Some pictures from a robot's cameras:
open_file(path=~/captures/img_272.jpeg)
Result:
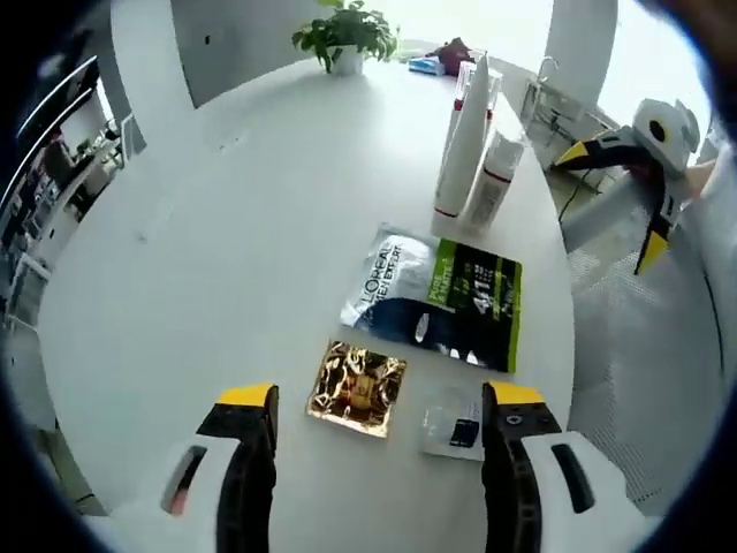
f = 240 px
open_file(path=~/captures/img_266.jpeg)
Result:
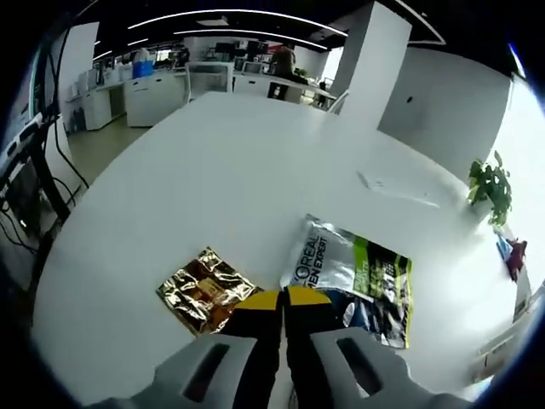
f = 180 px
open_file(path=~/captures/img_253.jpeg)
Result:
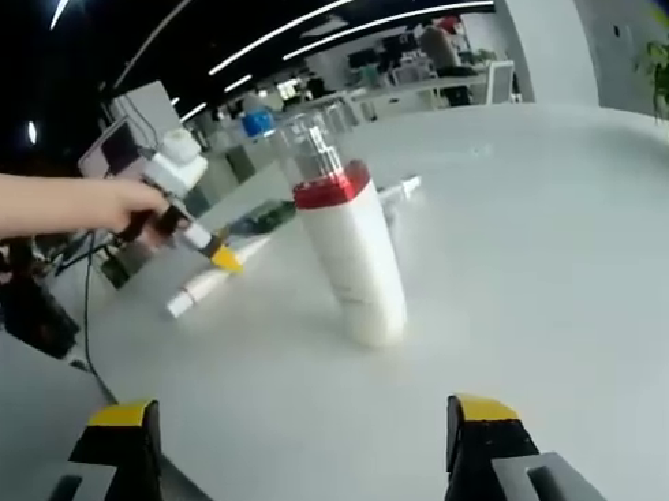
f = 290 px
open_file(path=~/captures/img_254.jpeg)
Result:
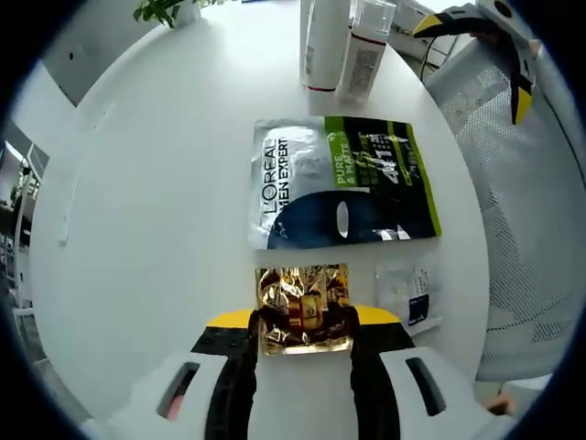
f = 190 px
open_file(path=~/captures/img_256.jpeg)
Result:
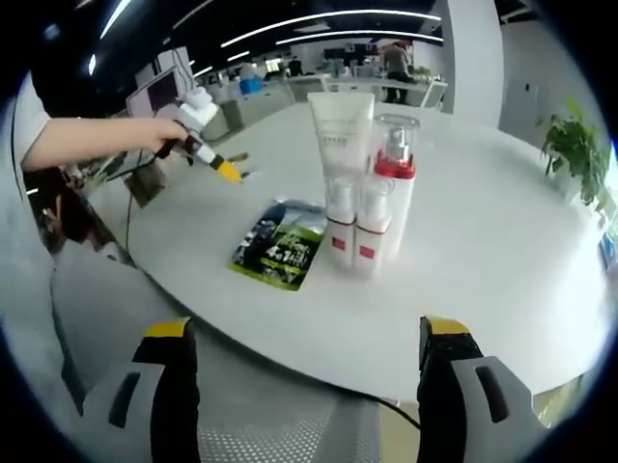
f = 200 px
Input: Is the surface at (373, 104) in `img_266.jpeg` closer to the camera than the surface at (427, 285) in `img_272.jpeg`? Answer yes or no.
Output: No
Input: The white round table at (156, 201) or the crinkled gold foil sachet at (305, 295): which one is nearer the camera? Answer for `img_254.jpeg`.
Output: The crinkled gold foil sachet
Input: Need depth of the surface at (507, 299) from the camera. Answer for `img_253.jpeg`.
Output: Roughly 201 mm
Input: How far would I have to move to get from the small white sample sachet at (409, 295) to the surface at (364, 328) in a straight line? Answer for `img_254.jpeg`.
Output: Roughly 76 mm
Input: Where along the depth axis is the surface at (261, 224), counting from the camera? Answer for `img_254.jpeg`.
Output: Roughly 138 mm
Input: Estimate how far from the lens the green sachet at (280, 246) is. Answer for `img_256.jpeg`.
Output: Roughly 284 mm
